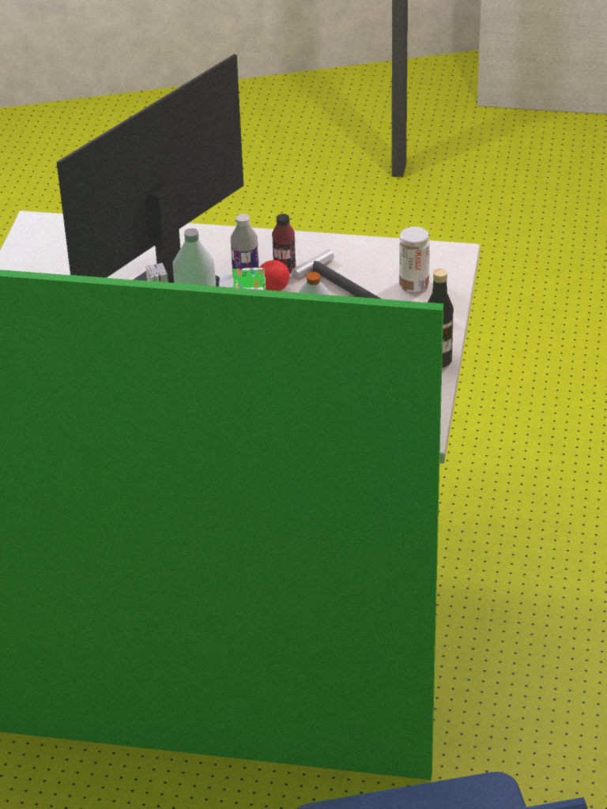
> Give the depth of the hammer at (330, 274) relative to the camera.
approx. 448 centimeters
> If I drew a straight line from the point at (236, 139) to the hammer at (330, 274), how long would it be?
approx. 37 centimeters
> Work out how far the monitor at (152, 175) is from the camera's viewpoint.
approx. 427 centimeters
> Give me the depth of the bottle at (284, 242).
approx. 446 centimeters
> quick check: the point at (81, 182) or the point at (499, 562) closer to cam?
the point at (81, 182)
> Which one is more distant from the lens: the point at (277, 208) or the point at (235, 129)?
the point at (277, 208)
> Along the viewing direction, how far away is the point at (200, 145)?
approx. 436 centimeters
